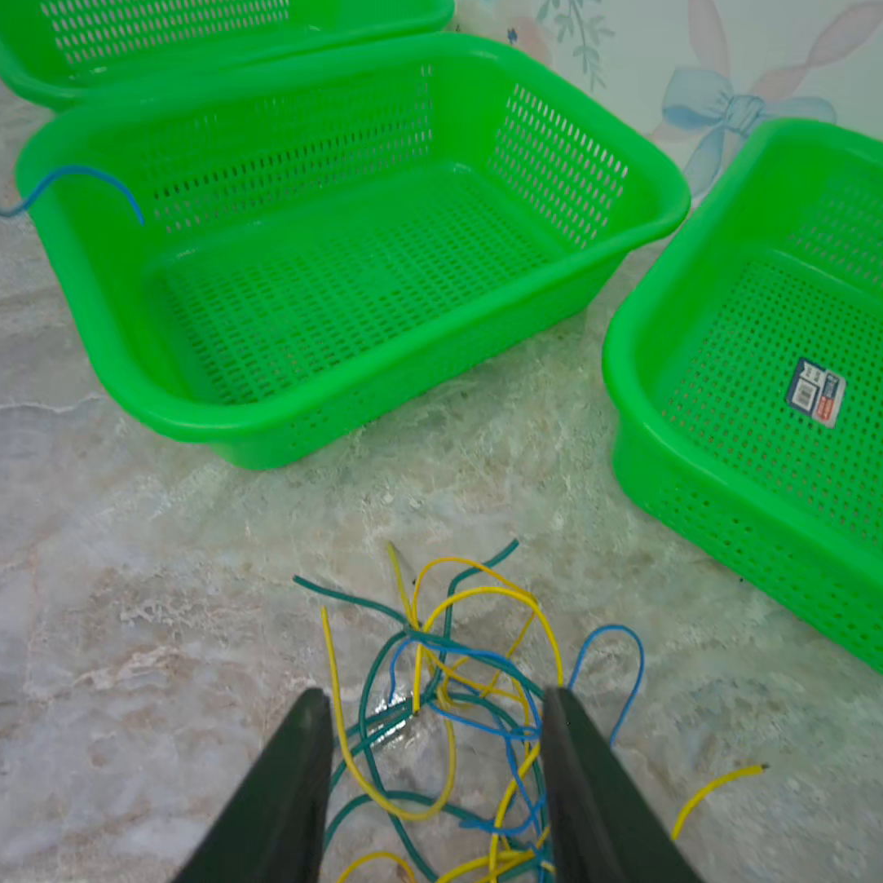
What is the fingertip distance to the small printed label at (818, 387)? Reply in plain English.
The small printed label at (818, 387) is located 43.6 cm from the end effector's fingertips.

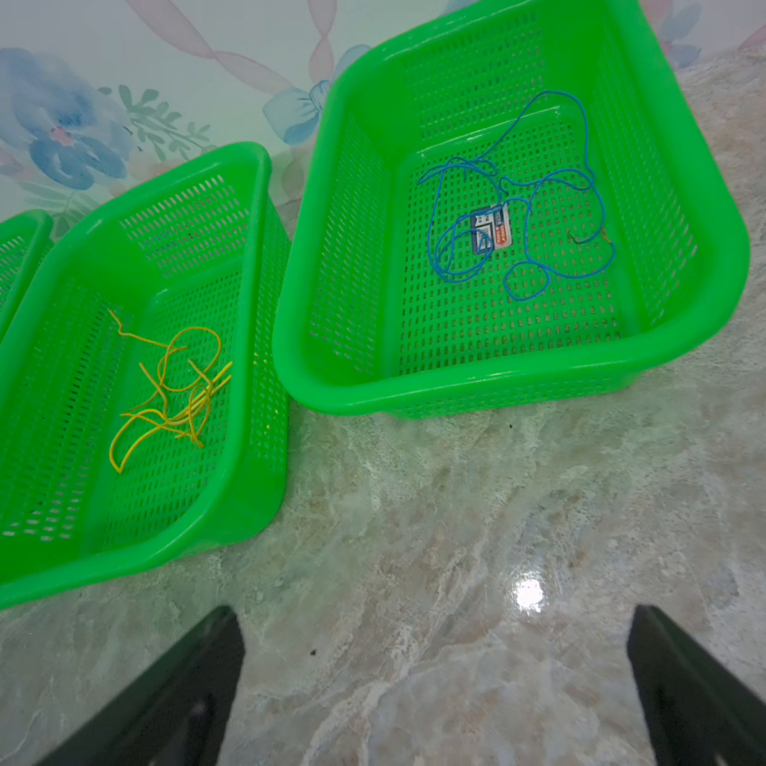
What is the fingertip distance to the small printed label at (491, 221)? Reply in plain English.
The small printed label at (491, 221) is located 36.4 cm from the end effector's fingertips.

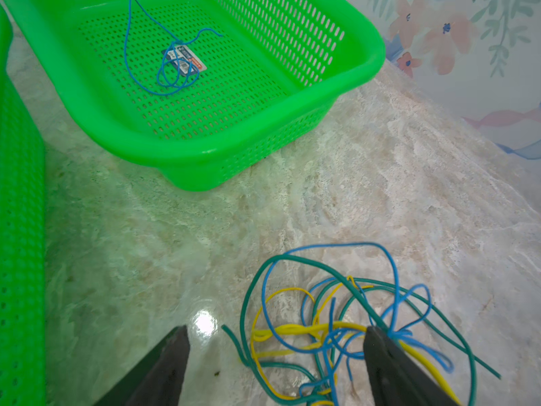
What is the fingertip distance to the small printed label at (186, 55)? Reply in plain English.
The small printed label at (186, 55) is located 33.8 cm from the end effector's fingertips.

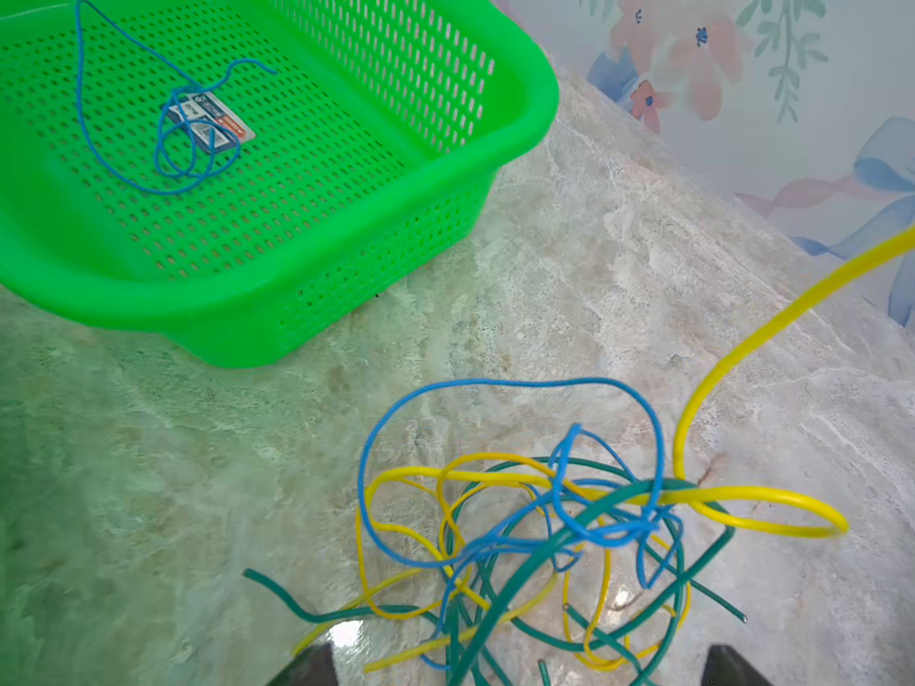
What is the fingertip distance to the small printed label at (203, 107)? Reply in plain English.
The small printed label at (203, 107) is located 39.4 cm from the end effector's fingertips.

